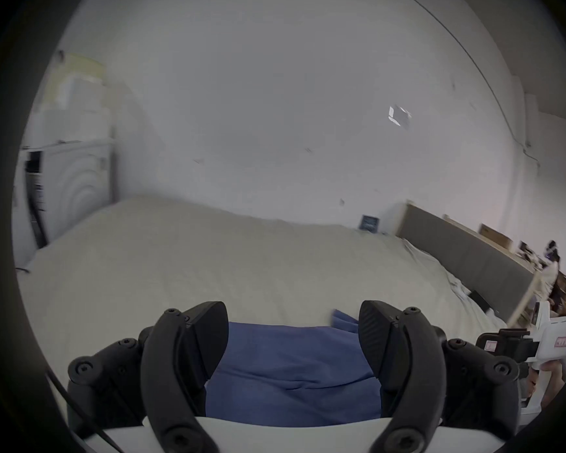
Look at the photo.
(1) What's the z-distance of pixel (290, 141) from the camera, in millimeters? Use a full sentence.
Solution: Pixel (290, 141) sits 1046 millimeters from the camera.
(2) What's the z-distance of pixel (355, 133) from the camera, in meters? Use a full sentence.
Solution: Pixel (355, 133) has a depth from the camera of 1.086 meters.
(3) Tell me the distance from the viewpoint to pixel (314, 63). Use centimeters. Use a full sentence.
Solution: In camera coordinates, pixel (314, 63) has a depth of 85.0 centimeters.
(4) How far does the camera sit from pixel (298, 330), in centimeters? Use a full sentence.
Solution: The camera is separated from pixel (298, 330) by 40.5 centimeters.
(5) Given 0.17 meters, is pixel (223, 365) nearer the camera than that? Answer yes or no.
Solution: no
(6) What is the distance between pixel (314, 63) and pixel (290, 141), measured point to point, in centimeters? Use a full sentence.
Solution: A straight line from pixel (314, 63) to pixel (290, 141) would be 56.0 centimeters long.
